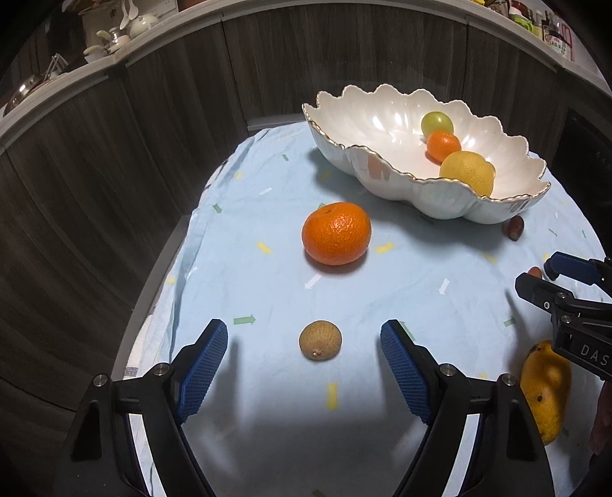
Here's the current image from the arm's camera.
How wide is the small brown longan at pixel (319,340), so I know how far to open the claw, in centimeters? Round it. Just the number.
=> 2
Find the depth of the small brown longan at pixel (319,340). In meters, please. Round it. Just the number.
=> 0.12
